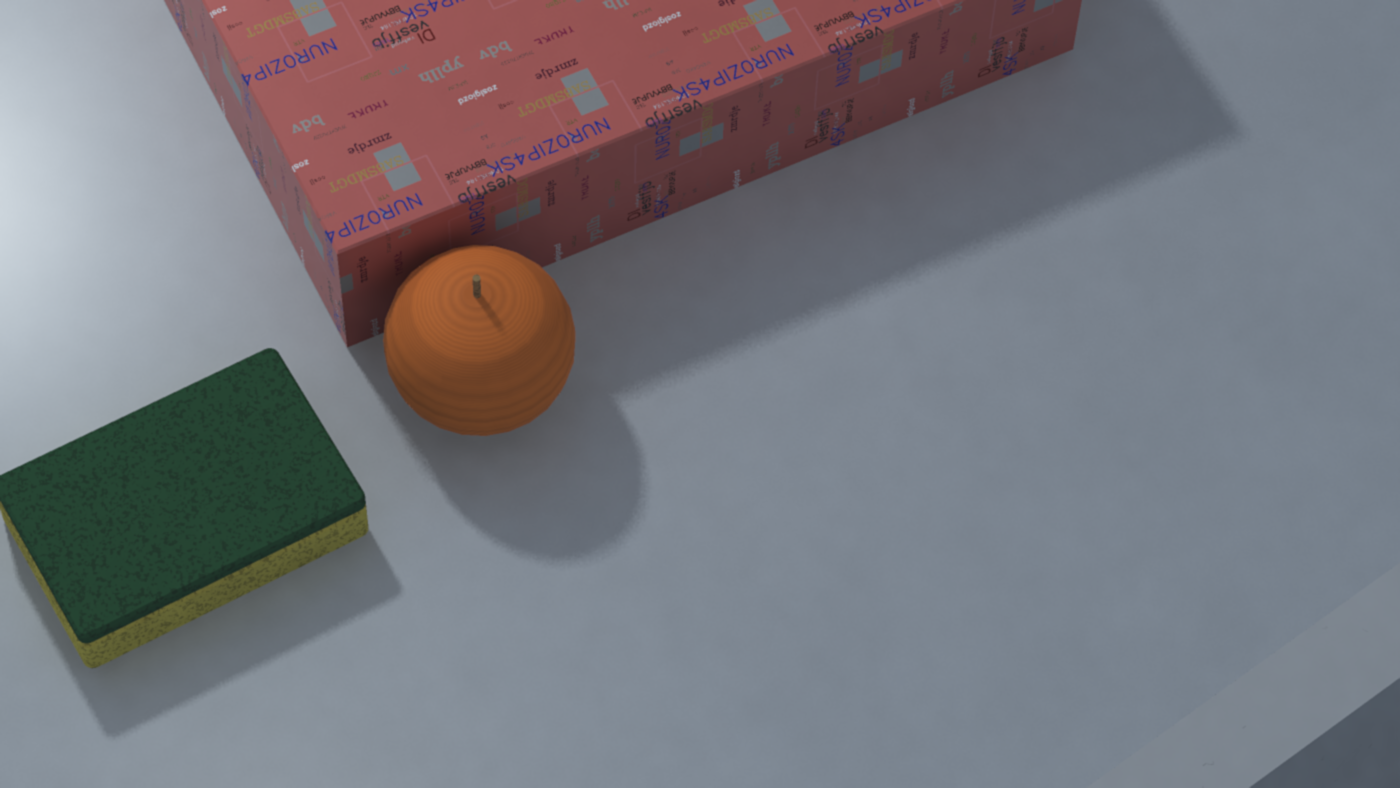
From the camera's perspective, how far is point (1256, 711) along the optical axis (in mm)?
831

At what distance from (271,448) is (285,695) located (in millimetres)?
78

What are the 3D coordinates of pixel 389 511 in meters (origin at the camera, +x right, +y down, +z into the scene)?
(-0.099, 0.037, 1.278)

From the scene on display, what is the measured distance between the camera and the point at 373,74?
129.0 cm

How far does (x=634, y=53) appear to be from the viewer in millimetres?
1296

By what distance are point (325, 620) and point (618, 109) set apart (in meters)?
0.19

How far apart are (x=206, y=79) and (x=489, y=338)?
0.566 feet

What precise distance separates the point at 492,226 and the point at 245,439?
10.5cm

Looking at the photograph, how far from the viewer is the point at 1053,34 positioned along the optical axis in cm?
135.7

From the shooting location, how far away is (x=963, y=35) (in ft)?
4.36

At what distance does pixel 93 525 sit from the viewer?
4.089 feet

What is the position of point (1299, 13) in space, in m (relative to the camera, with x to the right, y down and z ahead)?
(0.206, -0.131, 1.382)

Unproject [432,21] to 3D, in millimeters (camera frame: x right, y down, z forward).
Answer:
(-87, -121, 1301)

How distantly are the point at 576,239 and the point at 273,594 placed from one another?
0.517 feet

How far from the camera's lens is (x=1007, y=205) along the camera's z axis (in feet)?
4.40

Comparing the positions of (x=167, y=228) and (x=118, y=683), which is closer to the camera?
(x=118, y=683)

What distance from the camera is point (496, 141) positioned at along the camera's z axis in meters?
1.28

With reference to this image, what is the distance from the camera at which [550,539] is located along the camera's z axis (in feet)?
4.18

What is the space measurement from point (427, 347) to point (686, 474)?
0.318 ft
